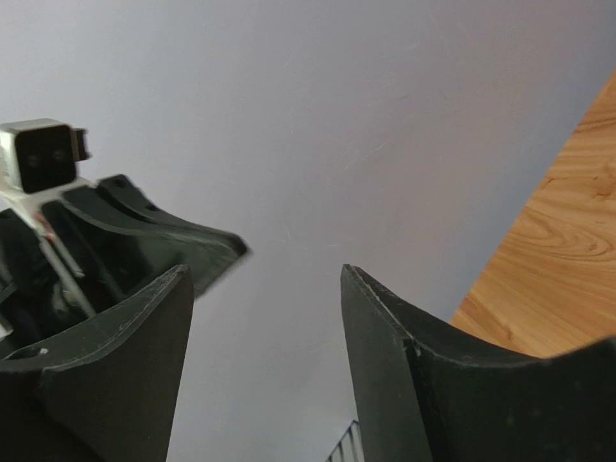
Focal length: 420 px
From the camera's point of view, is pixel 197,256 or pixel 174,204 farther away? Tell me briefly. Pixel 174,204 is further away.
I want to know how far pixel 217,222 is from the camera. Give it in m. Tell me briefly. I'd say 0.589 m.
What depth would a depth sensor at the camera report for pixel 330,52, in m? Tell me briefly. 0.557 m.
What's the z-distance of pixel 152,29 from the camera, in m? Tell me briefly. The depth is 0.539 m.
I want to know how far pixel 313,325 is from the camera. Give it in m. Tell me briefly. Approximately 0.620 m.
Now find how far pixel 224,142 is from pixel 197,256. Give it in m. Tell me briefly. Best guess: 0.377 m.
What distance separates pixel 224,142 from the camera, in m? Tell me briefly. Roughly 0.571 m from the viewpoint.
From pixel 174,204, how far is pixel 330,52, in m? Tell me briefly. The distance is about 0.300 m.
